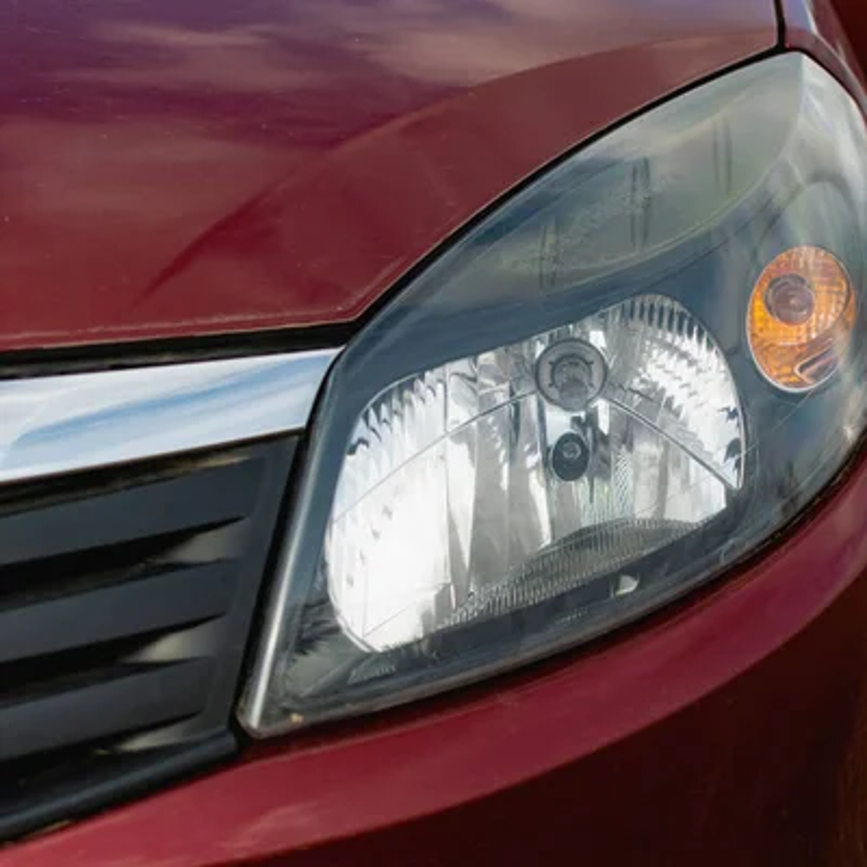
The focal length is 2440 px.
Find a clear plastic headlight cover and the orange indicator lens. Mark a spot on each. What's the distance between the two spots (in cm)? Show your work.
Clear plastic headlight cover: at (592, 399), depth ≈ 143.5 cm
Orange indicator lens: at (800, 317), depth ≈ 149.0 cm
Gap across the image ≈ 13.6 cm
Depth gap = 149.0 - 143.5 = 5.5 cm
Distance = √(gap across the image² + depth gap²) = √(13.6² + 5.5²) = 14.7 cm
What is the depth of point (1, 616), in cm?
134.2
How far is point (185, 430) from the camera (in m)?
1.344
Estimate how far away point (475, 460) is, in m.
1.411
